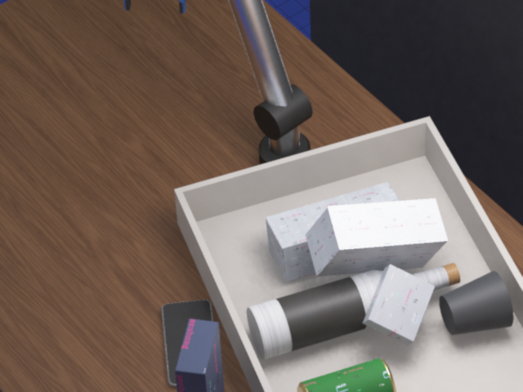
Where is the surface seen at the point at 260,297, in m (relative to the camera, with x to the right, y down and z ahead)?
(-0.002, 0.145, 3.055)

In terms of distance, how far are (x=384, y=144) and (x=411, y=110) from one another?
0.73m

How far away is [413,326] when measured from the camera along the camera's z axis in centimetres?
293.2

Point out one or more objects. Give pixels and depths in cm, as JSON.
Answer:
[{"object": "bottle", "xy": [324, 311], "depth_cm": 294.4}, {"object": "cup", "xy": [477, 305], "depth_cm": 294.1}]

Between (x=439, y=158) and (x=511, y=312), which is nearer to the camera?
(x=511, y=312)

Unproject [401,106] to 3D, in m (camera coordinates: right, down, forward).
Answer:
(0.257, -0.164, 3.921)

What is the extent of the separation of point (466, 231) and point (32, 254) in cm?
63.5

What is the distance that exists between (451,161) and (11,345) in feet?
2.26

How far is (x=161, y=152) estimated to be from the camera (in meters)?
3.26

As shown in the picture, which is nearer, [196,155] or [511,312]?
[511,312]

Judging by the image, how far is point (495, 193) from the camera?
12.418ft

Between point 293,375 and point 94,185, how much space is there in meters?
0.47

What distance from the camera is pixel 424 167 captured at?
126.49 inches

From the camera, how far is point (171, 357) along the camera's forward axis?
9.782 ft

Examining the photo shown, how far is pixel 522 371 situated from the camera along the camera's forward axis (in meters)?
2.95

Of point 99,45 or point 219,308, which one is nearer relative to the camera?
point 219,308

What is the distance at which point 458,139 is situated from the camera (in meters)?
3.80

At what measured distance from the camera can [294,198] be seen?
318.1 centimetres
